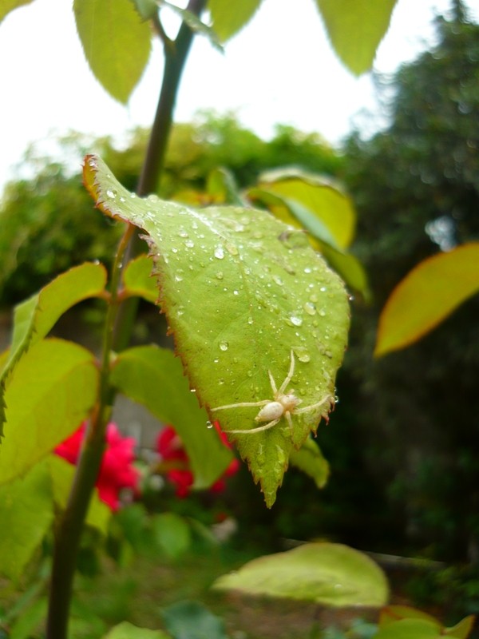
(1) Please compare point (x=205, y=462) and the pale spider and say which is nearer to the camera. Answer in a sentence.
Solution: That would be the pale spider.
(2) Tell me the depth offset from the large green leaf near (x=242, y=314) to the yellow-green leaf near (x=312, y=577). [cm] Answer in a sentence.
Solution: The yellow-green leaf near (x=312, y=577) sits 8.2 centimeters further back.
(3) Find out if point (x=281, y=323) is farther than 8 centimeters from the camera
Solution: Yes
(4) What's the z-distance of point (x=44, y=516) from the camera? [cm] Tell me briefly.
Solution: Maybe 20.1 centimeters.
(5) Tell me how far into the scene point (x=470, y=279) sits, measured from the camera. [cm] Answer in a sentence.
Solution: The depth is 24.5 centimeters.
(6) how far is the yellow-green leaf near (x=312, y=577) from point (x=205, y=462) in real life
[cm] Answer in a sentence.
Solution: It comes to 3.6 centimeters.
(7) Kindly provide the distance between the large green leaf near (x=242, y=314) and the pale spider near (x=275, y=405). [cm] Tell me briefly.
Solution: About 1.4 centimeters.
